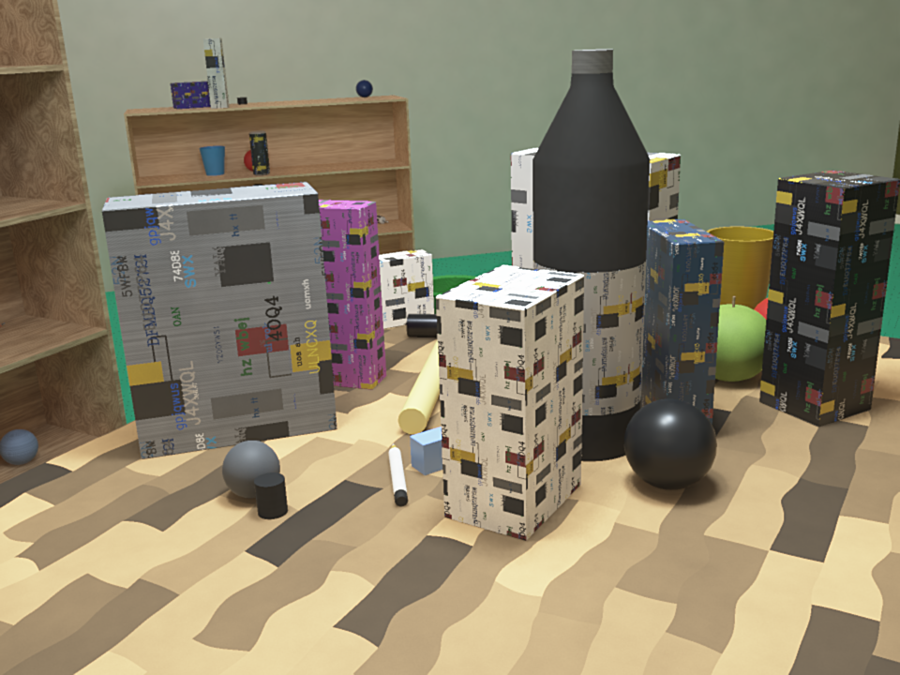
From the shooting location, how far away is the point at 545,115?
14.247 ft

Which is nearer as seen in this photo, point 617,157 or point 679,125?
point 617,157

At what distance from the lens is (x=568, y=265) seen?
665 mm

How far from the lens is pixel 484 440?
23.50 inches

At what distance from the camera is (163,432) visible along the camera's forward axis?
740mm

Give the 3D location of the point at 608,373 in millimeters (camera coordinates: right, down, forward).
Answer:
(122, 28, 689)

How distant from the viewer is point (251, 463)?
0.652 meters

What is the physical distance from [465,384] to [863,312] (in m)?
0.371

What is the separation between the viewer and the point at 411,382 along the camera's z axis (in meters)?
0.888

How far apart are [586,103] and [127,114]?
229.5 centimetres

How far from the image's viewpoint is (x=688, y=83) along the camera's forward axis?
450.2 centimetres

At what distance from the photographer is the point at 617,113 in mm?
648

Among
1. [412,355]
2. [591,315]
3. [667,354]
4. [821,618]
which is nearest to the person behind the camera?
[821,618]

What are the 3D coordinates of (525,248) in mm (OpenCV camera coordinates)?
(79, -93, 939)

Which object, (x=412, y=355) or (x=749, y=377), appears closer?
(x=749, y=377)

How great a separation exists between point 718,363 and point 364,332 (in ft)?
1.094

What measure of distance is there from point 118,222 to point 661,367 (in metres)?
0.443
